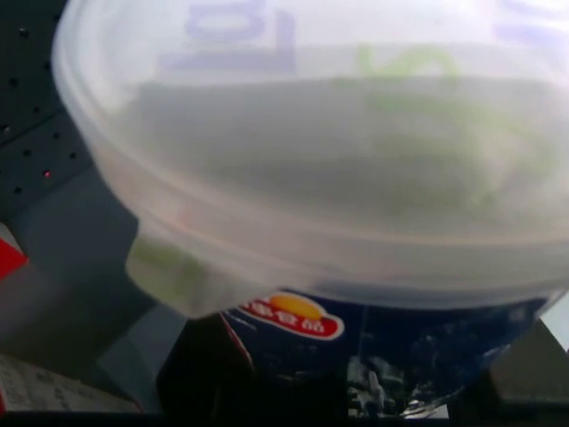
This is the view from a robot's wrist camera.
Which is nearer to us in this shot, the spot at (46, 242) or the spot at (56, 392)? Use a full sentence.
Out of the spot at (46, 242) and the spot at (56, 392), closest to the camera is the spot at (56, 392).

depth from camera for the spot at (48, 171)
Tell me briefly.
The spot at (48, 171) appears at a camera distance of 0.347m.

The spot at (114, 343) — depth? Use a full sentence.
The spot at (114, 343) has a depth from the camera of 0.271m.

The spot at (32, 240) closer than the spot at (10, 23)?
no

